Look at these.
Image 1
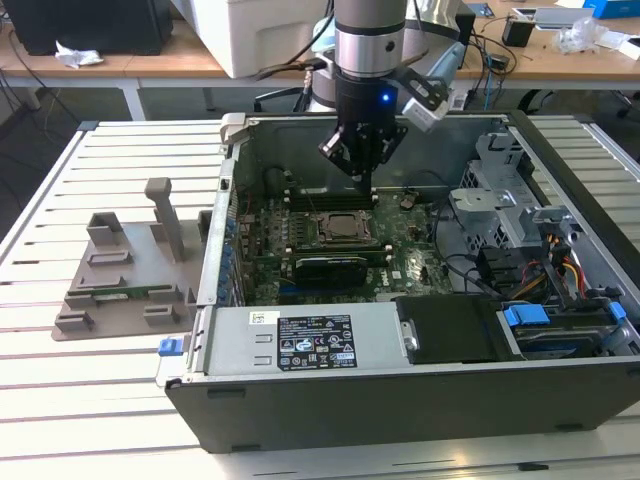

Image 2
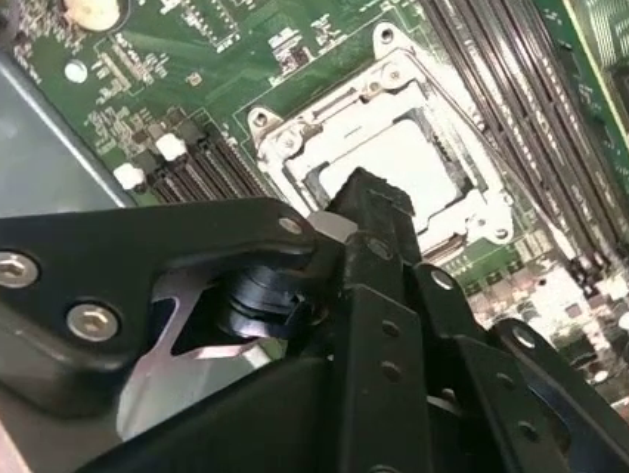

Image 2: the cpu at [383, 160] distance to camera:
22.5 centimeters.
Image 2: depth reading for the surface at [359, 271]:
11.5 centimeters.
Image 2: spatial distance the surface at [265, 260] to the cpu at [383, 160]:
12.6 centimeters.
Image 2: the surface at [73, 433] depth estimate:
7.1 centimeters.
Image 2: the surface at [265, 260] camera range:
10.9 centimeters.
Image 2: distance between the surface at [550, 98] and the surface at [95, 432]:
20.1 centimeters.
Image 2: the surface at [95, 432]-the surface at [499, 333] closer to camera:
The surface at [95, 432].
